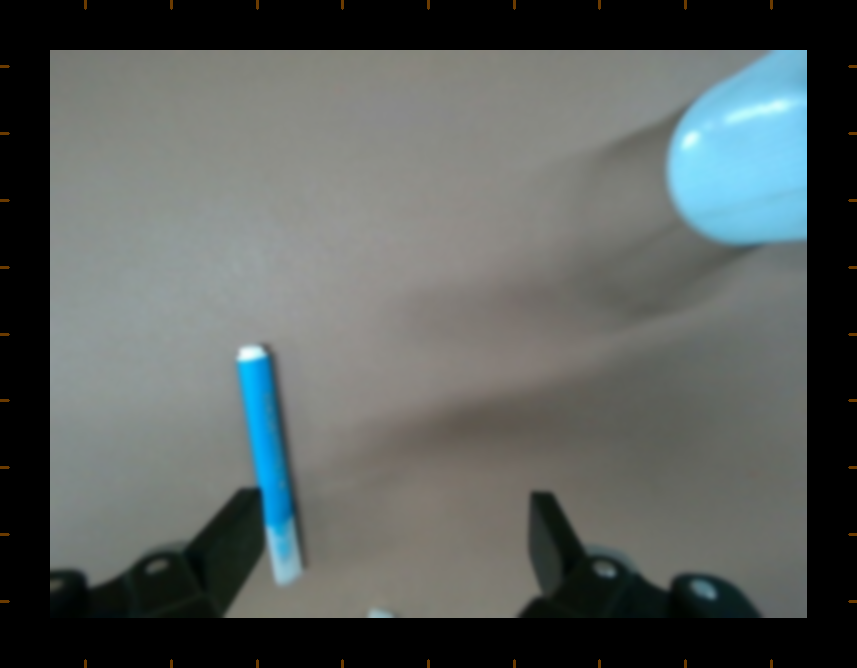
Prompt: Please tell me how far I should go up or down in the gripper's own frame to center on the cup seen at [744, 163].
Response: up 12cm

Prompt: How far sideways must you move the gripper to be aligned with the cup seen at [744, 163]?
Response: right 13cm

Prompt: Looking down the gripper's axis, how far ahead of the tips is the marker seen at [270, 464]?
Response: 8cm

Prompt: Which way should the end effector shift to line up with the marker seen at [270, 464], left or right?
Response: left

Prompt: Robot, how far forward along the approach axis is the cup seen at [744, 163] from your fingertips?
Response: 2cm

